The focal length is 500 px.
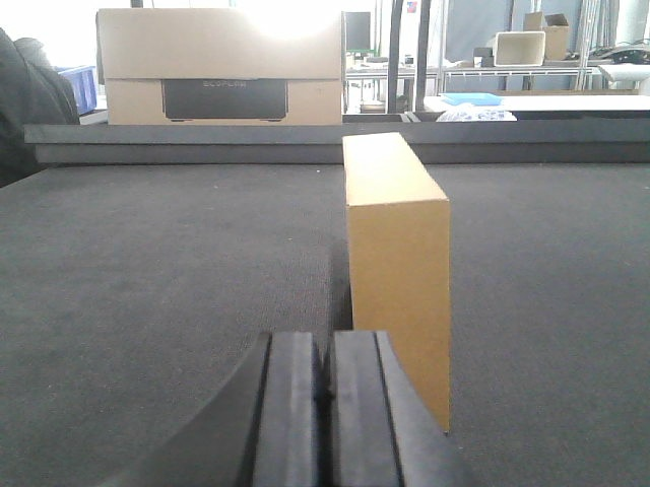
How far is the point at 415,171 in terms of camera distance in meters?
0.318

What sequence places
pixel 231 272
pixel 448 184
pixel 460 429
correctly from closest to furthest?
pixel 460 429
pixel 231 272
pixel 448 184

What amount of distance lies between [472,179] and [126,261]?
1.949 feet

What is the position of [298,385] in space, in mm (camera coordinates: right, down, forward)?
(-3, 29, 91)

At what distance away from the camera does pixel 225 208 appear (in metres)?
0.747

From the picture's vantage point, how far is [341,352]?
101 millimetres

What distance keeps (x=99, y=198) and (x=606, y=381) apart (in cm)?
73.6

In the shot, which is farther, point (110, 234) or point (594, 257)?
point (110, 234)

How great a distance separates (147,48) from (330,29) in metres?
0.352

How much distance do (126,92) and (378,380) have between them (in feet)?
3.363

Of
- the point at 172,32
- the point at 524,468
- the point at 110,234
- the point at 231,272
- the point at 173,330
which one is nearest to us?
the point at 524,468

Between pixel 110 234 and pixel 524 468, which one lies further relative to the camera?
pixel 110 234

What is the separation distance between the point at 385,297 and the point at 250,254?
0.326m

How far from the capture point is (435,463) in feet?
0.244

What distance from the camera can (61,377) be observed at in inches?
14.66

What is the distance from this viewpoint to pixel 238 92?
995 millimetres

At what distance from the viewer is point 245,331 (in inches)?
16.82

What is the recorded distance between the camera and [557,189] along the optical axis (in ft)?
2.676

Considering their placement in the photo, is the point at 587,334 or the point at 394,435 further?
the point at 587,334

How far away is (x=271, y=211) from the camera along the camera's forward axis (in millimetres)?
733

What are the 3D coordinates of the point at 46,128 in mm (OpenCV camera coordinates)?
(-534, -186, 997)

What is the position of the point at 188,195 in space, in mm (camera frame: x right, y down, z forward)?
(-209, -44, 816)

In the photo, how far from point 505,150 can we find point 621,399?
714 mm
